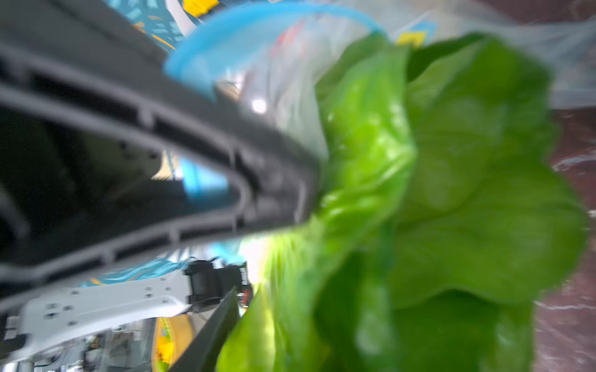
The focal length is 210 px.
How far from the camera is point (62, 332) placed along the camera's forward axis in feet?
0.812

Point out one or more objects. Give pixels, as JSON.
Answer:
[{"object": "cabbage", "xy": [452, 192]}]

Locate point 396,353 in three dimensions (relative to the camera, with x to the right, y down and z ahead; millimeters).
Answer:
(30, 46, 61)

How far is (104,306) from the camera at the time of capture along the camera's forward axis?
0.285 m

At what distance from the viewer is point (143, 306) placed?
0.317 m

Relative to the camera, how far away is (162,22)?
48.6 cm

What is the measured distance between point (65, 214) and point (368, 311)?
0.082 meters

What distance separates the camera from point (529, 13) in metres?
0.195

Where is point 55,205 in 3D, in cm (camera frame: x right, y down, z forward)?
(-5.6, 0.5, 4.9)

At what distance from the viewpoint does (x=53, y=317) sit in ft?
0.816

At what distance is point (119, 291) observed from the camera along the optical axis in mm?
306

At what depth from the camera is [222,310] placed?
0.081 metres

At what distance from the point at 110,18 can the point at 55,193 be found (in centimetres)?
3.9

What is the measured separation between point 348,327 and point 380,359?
0.010 m
